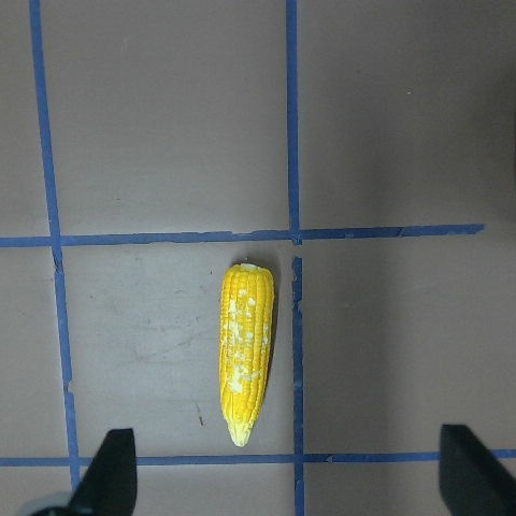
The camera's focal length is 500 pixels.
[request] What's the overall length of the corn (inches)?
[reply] 6.9
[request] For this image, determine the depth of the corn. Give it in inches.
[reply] 17.7
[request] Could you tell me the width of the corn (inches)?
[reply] 1.9
